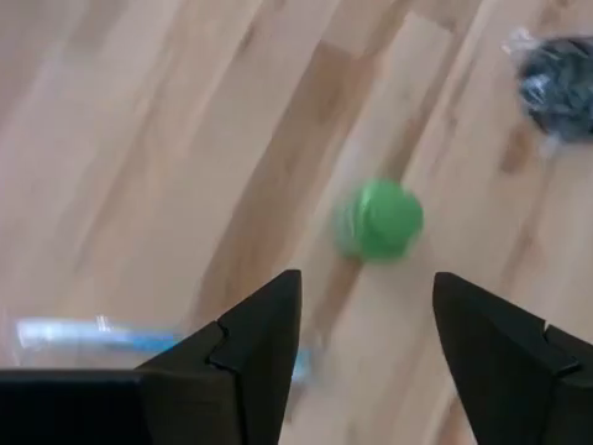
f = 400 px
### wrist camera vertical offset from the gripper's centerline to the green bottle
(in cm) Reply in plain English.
About 0.4 centimetres up.

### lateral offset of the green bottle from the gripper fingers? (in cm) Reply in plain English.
Roughly 0.9 centimetres to the right for the green bottle.

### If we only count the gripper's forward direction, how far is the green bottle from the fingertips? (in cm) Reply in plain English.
It's 5.5 centimetres.

